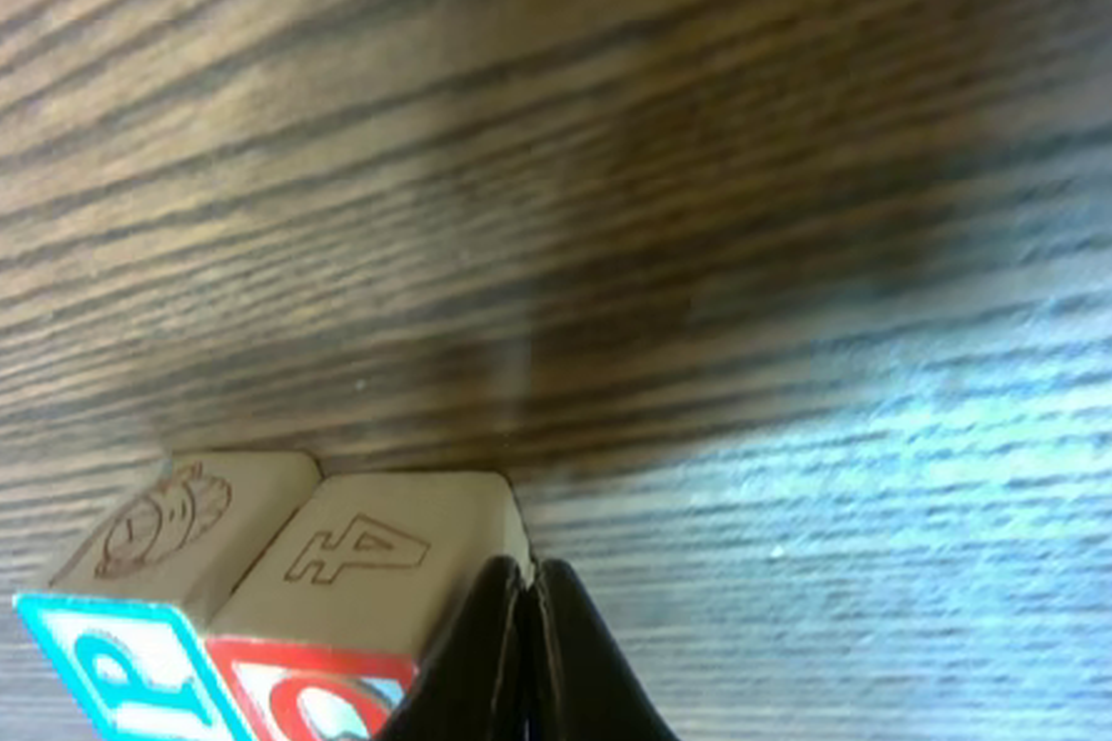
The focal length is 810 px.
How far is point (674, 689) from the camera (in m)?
0.119
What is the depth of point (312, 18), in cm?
8.7
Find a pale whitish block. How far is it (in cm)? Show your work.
Location: (327, 622)
Edge pixels: (247, 714), (479, 474)
Size in the image = sqrt((479 - 247)**2 + (714 - 474)**2) = 334 px
Real size ~ 4.0 cm
Depth = focal length * real size / size in the image = 810 * 4.0 / 334 = 9.7 cm
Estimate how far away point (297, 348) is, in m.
0.110
